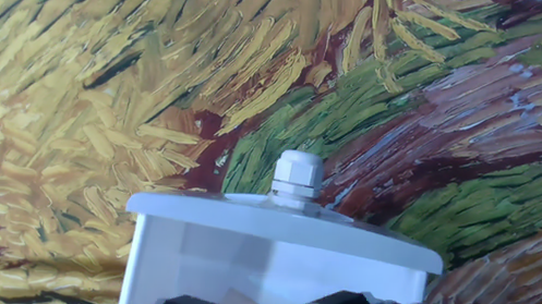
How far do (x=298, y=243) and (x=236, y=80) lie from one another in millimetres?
229

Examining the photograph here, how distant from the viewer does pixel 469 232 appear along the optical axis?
1.404 ft

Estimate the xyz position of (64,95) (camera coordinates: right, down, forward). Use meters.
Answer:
(-0.191, -0.052, 0.460)

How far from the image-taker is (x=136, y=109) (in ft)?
1.49

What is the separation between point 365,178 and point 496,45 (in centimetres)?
16.2

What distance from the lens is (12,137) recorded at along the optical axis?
1.518 ft

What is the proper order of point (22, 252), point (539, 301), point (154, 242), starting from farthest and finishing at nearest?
point (22, 252) → point (539, 301) → point (154, 242)

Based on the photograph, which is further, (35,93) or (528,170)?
(35,93)

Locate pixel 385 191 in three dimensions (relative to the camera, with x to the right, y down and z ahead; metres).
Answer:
(0.102, 0.035, 0.435)

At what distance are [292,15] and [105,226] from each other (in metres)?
0.26

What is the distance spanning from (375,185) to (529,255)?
143 millimetres

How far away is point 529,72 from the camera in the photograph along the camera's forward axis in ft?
1.41

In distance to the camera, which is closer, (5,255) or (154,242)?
(154,242)

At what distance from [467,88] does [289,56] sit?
159 mm

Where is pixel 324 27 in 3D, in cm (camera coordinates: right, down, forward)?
(4.8, -11.2, 44.5)

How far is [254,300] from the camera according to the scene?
0.34 m

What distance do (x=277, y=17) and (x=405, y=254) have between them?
0.27 meters

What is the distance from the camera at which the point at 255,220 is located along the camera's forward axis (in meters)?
0.26

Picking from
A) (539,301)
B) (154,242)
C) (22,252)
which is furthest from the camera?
(22,252)

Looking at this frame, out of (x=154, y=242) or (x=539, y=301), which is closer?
(x=154, y=242)

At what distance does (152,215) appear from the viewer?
0.887 feet

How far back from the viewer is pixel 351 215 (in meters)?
0.44

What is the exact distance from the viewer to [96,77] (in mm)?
459
